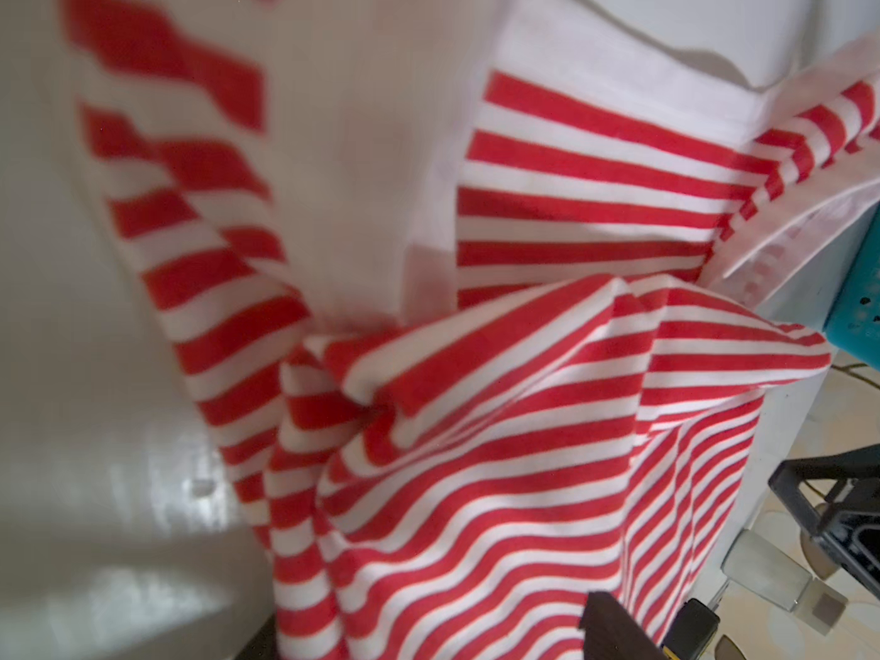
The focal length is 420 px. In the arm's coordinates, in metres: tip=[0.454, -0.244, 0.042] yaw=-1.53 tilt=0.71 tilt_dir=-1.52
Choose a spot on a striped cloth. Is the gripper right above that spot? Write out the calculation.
Striped cloth: at (505, 491)
Going straight down, the gripper lands at: (451, 613)
Offset right in the picture ≈ 0.013 m
Offset up in the picture ≈ 0.026 m
Picture right, in the arm's axes = (cos(yaw), sin(yaw)) = (cos(-1.53), sin(-1.53)) = (0.041, -0.999)
Picture up, in the arm's axes = (-sin(yaw), cos(yaw)) = (0.999, 0.041)
Move = offset right × picture right + offset up × picture up = 0.013 × (0.041, -0.999) + 0.026 × (0.999, 0.041) = (0.027, -0.012) m
Goal = tip + move = (0.454, -0.244) + (0.027, -0.012) = (0.481, -0.256) m
Length of the move = √(0.027² + (-0.012)²) = 0.030 m
Lined up (within 0.02 m)? 0.030 ≥ 0.02, so no
